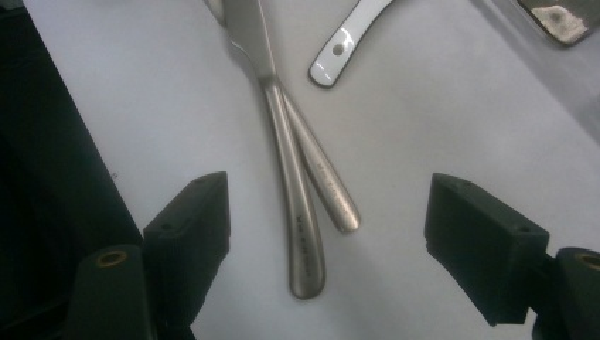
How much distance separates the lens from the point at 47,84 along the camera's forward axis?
7.35 inches

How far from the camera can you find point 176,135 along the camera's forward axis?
0.17 metres

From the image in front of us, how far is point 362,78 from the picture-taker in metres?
0.18

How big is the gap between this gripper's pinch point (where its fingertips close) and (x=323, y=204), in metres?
0.05

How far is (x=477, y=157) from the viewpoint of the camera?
17.0 cm

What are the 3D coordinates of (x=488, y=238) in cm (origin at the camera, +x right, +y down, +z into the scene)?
(4.4, 1.6, 7.1)

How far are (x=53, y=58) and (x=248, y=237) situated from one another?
0.495 ft

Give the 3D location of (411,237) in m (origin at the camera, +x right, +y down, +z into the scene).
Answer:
(0.057, 0.035, 0.158)

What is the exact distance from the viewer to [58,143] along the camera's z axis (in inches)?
7.32

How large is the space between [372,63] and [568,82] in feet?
0.39

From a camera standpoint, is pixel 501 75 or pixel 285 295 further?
pixel 501 75

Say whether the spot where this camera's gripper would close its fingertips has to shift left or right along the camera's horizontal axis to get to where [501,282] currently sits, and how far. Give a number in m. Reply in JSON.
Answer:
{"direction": "right", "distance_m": 0.036}

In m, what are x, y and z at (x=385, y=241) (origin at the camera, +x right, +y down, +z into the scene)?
(0.044, 0.036, 0.157)

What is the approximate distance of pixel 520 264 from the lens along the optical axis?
0.07m

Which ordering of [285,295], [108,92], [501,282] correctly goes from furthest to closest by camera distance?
[108,92] > [285,295] > [501,282]

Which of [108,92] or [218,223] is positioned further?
[108,92]

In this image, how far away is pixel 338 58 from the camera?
0.554 feet

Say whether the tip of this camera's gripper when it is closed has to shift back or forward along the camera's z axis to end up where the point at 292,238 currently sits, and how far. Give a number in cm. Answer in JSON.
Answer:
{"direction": "forward", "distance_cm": 3.7}

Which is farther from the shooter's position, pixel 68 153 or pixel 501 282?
pixel 68 153

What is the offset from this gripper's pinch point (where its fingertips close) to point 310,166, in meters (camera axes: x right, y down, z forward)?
(-0.003, -0.009, 0.049)

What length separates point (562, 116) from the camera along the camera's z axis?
0.18 m

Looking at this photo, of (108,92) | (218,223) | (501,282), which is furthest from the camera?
(108,92)

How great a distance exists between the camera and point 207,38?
7.08 inches

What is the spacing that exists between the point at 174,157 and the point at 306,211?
75mm

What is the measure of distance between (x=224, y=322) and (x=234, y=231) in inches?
1.67

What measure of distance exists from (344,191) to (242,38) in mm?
99

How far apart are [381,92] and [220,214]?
0.408 feet
